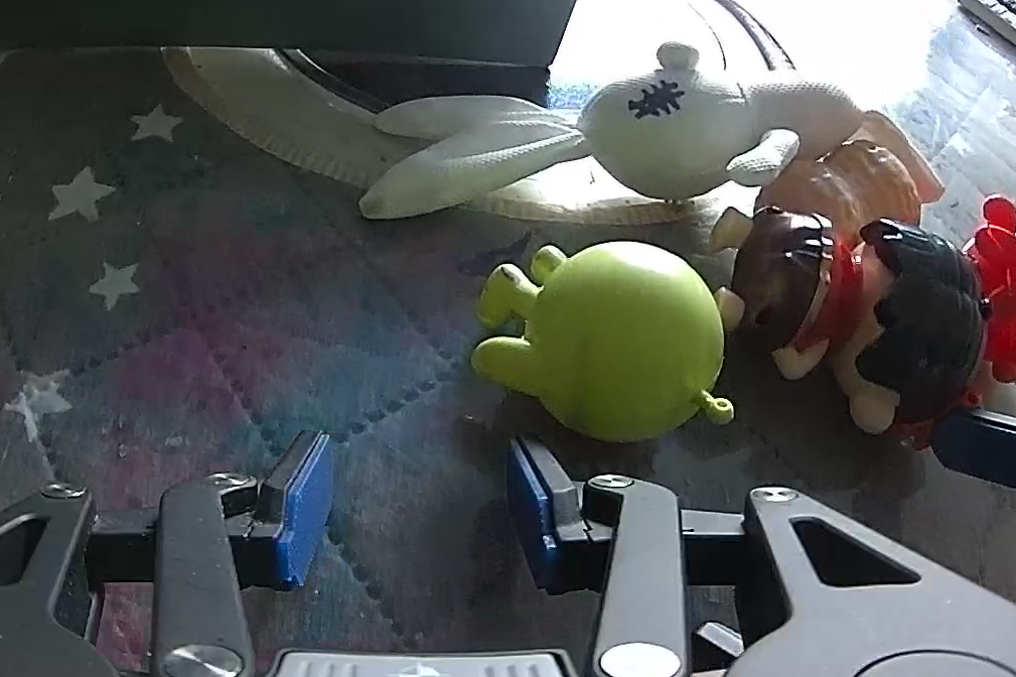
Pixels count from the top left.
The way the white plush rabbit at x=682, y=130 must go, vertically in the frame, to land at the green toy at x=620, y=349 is down.
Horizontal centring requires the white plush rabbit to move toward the left.
